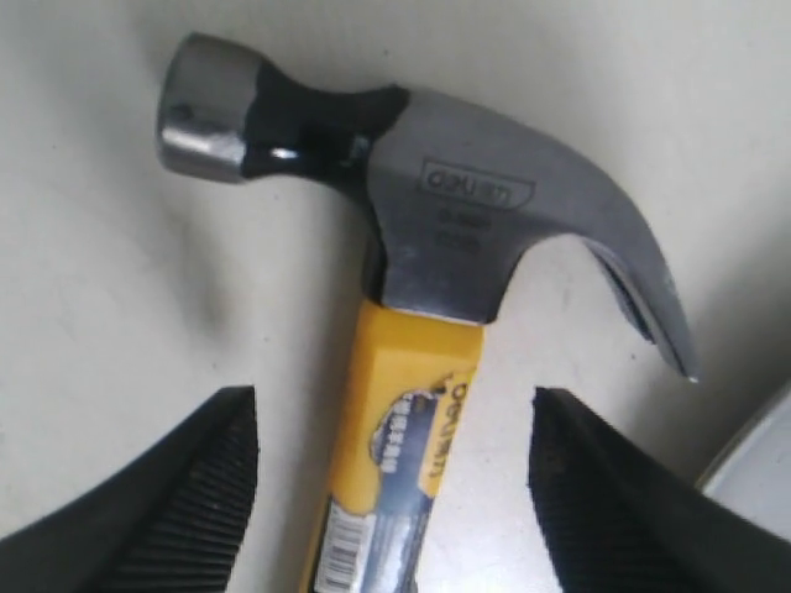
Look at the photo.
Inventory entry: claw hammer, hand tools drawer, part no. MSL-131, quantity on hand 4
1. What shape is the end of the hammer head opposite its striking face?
It is a curved claw that tapers downward to a narrow tip.
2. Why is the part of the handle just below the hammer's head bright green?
It isn't green; it's yellow.
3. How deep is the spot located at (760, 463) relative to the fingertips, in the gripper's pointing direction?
2.8 centimetres.
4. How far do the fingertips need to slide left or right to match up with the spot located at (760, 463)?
Right by 9.1 centimetres.
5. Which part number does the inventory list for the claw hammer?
The inventory lists the claw hammer as part number MSL-131.
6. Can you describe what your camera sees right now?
A claw hammer with a dark metal head lies on a pale surface, its handle running off the bottom of the view. Two dark, blurry gripper fingers show at the lower left and lower right. Part of a pale, curved-edged object is visible at the right edge.
